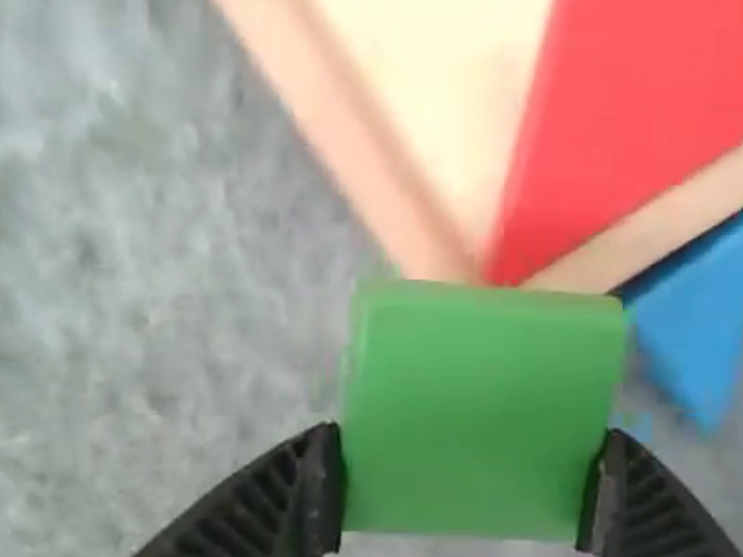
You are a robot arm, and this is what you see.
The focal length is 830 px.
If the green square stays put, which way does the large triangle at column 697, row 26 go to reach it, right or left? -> left
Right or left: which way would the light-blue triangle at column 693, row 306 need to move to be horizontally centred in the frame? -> left
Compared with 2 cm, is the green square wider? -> Yep
